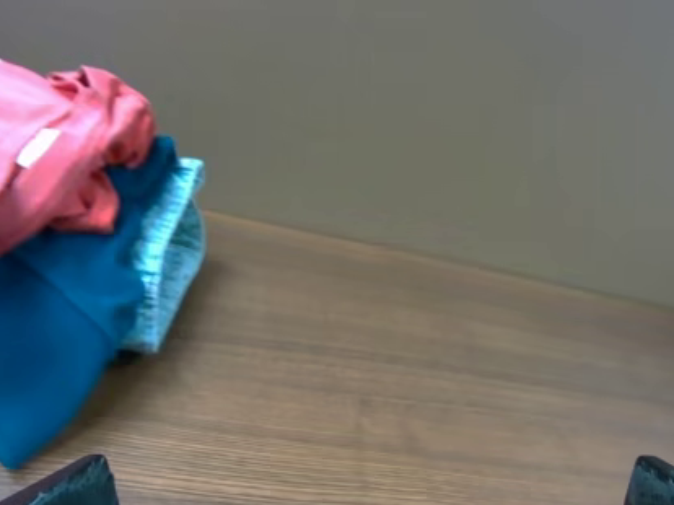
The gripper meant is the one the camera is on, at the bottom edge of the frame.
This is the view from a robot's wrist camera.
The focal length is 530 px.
> How far the fingers are from the navy garment seen at (18, 344)?
I estimate 25.1 cm.
